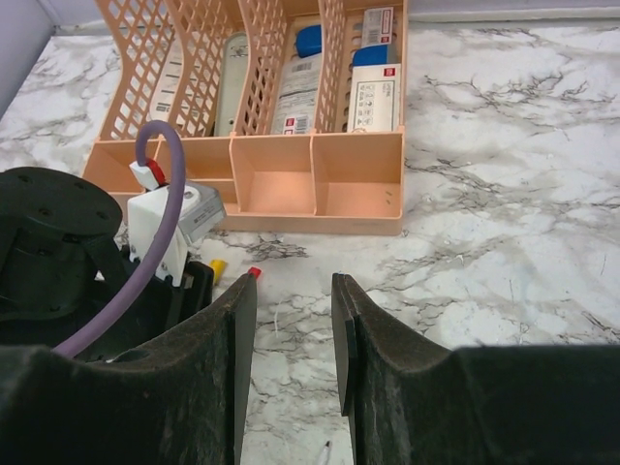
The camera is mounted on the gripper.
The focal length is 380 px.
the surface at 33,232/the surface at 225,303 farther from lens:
the surface at 33,232
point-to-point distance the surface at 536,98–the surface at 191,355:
47 cm
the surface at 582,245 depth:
35 cm
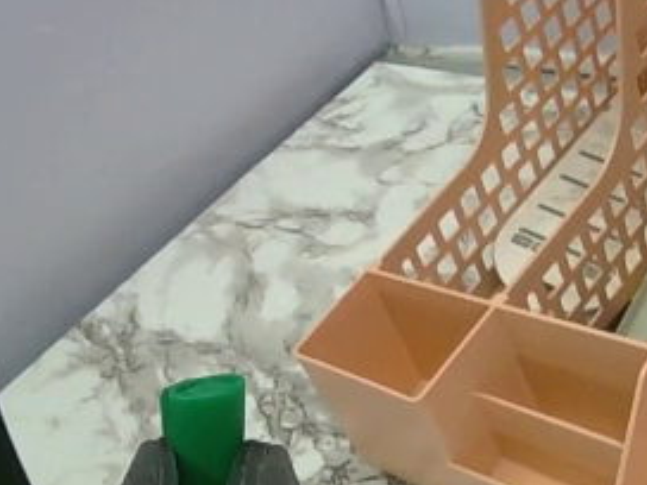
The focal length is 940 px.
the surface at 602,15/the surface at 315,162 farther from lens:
the surface at 315,162
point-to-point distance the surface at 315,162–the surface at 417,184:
11 cm
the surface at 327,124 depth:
82 cm
